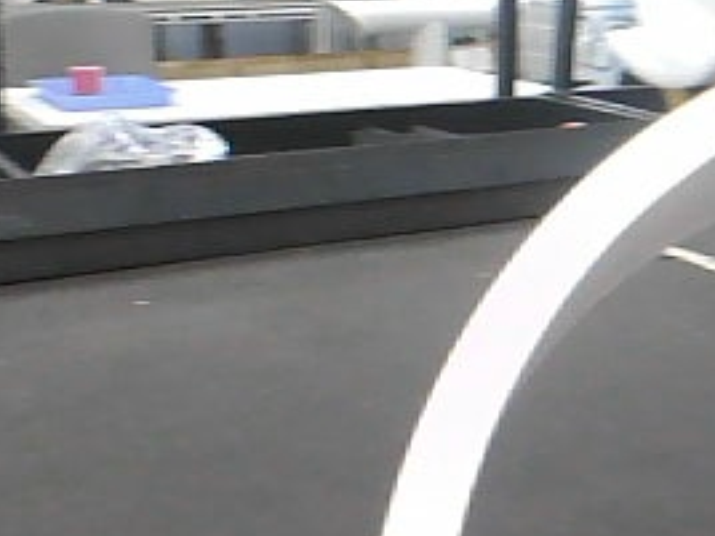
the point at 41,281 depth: 47 in
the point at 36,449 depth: 32 in
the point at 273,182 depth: 50 in
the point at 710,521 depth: 28 in
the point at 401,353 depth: 38 in
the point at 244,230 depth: 50 in
